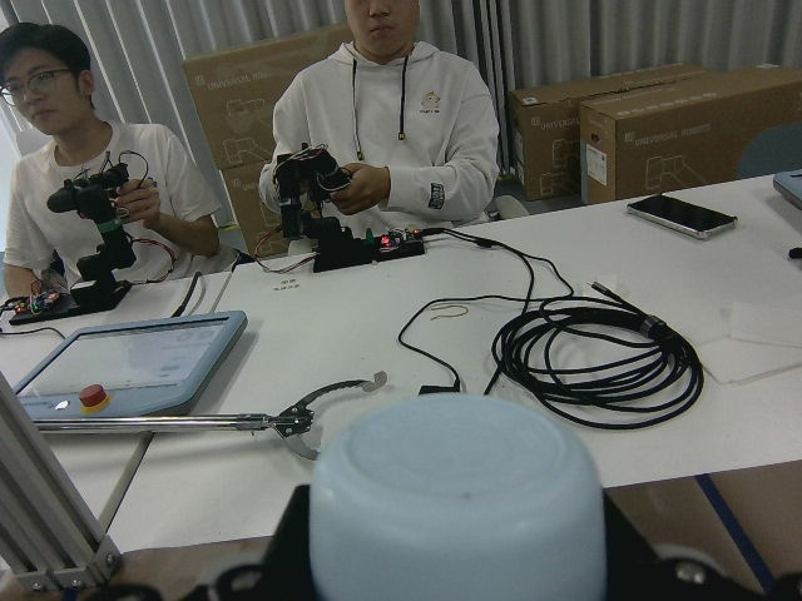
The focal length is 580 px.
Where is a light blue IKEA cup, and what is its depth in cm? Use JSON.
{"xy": [449, 497], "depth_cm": 10.7}
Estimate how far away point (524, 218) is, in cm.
105.8
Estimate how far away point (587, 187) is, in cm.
277.0
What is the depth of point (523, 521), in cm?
10.5
